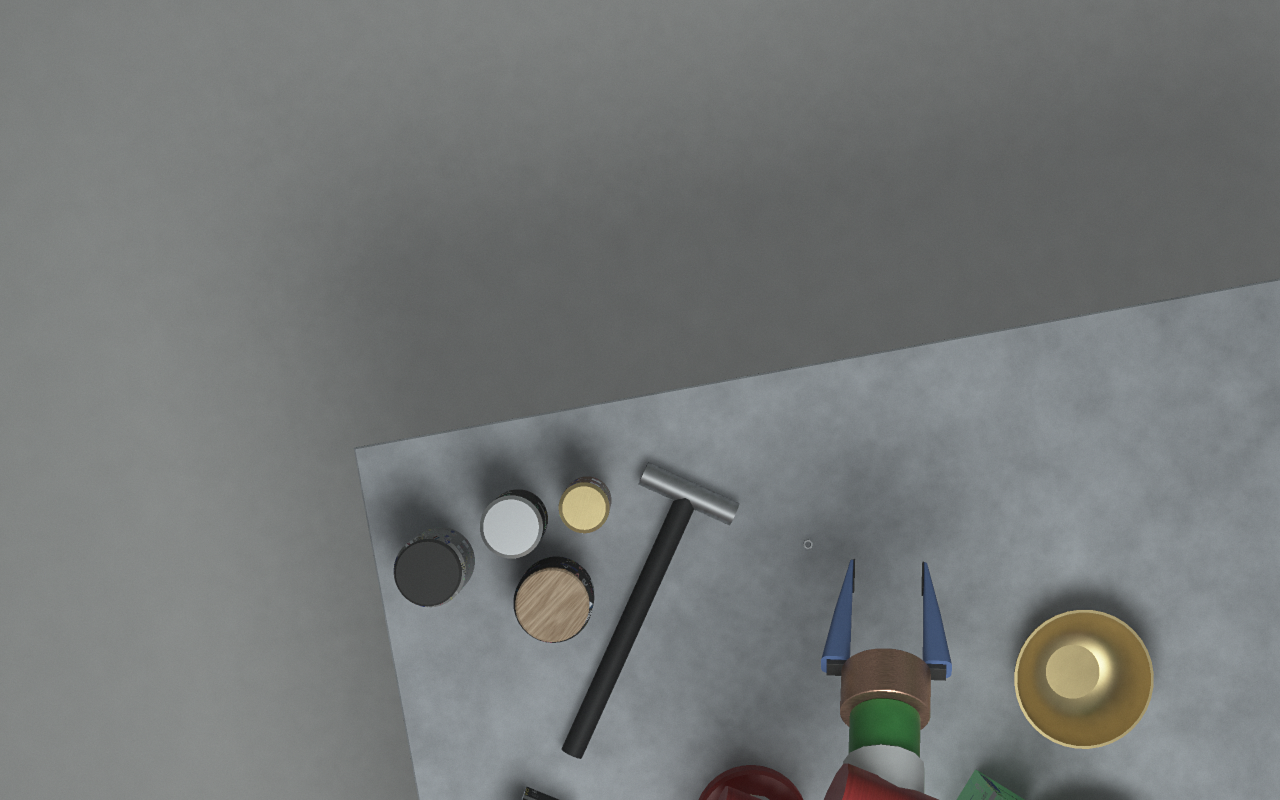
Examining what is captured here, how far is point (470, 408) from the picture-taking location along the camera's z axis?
9.992ft

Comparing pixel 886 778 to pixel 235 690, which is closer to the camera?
pixel 886 778

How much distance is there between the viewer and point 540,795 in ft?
6.94

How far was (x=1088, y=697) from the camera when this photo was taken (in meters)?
2.13

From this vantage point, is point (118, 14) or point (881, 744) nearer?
point (881, 744)

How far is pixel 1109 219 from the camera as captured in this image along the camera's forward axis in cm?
304.2

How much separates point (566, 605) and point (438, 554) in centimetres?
14.6

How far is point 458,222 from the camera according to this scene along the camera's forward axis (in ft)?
9.98

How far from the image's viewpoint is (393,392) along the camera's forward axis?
3045 mm

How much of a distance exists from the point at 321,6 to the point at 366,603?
94.5 centimetres

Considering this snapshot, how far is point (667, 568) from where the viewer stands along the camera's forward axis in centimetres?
211.7

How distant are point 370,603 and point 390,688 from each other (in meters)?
0.14

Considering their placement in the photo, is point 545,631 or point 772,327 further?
point 772,327

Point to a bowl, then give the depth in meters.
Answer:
[1083, 679], 2.128 meters

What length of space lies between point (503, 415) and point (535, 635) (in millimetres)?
1051

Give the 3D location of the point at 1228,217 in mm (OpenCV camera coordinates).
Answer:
(929, -288, 3042)

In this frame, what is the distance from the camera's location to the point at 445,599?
1991 millimetres

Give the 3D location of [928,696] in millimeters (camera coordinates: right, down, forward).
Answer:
(266, 273, 1778)
